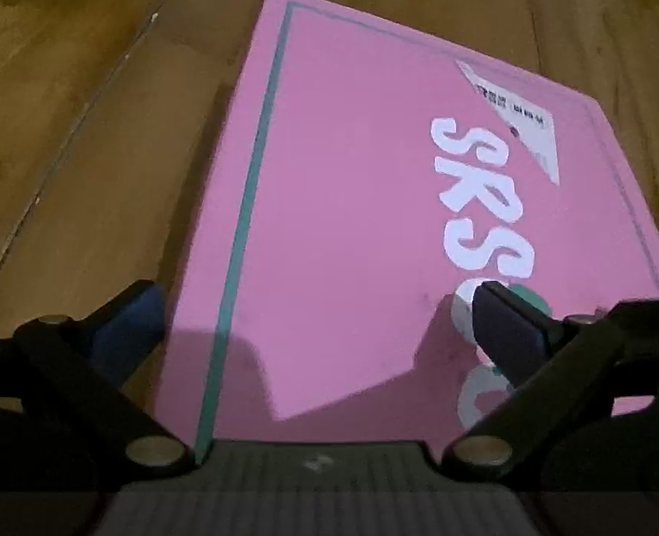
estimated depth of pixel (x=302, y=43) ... 20.6 cm.
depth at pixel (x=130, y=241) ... 27.8 cm.
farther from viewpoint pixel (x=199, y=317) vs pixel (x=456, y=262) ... Pixel (x=456, y=262).
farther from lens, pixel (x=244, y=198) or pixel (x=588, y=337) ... Pixel (x=244, y=198).
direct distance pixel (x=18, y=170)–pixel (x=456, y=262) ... 23.9 cm.
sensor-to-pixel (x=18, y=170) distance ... 27.1 cm.
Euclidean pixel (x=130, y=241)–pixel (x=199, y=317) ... 16.0 cm.
